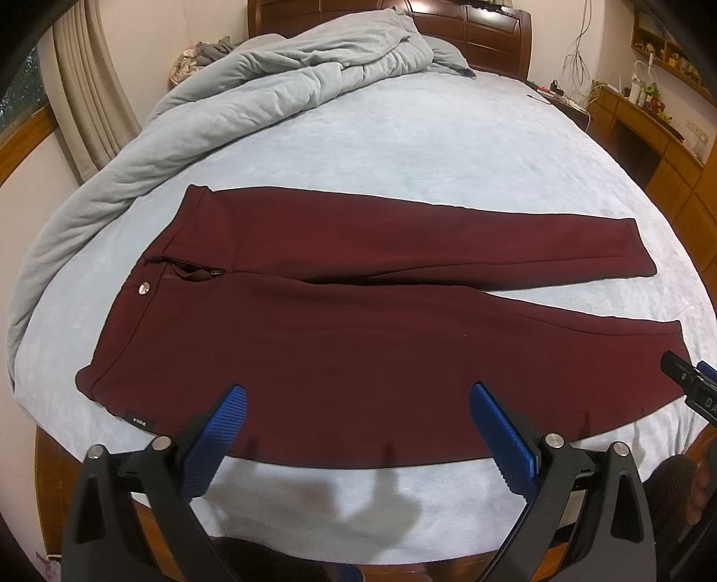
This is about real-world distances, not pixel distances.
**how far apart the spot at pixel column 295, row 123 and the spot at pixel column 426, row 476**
It's about 77.7 cm.

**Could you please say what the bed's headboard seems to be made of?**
Dark, polished wood

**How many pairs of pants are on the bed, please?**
One pair

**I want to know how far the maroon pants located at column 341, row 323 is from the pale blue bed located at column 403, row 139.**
Best guess: 48.2 cm.

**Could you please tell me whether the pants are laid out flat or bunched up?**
The pants are laid out flat on the bed.

